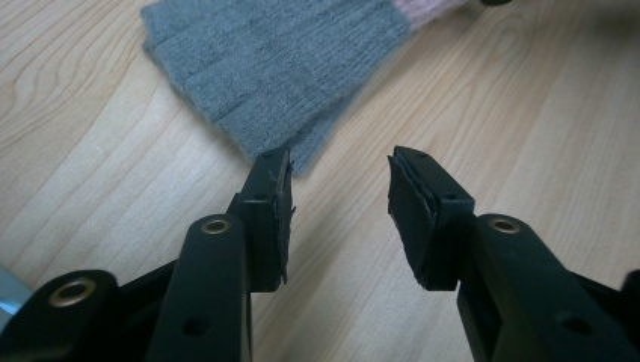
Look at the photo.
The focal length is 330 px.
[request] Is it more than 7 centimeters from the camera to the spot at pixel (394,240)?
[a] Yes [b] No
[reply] a
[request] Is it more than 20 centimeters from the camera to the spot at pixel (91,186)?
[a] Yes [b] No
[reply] b
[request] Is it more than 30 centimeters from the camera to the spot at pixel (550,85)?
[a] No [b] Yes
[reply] a
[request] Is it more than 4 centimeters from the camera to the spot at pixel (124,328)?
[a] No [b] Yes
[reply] b
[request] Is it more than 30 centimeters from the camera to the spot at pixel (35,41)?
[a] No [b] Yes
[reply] a
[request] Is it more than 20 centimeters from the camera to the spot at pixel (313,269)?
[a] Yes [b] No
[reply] b
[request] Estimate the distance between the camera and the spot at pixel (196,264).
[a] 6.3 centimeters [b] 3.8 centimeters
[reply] a
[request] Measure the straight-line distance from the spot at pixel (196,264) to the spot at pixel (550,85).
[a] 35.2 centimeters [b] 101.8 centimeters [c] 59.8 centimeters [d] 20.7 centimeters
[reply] d
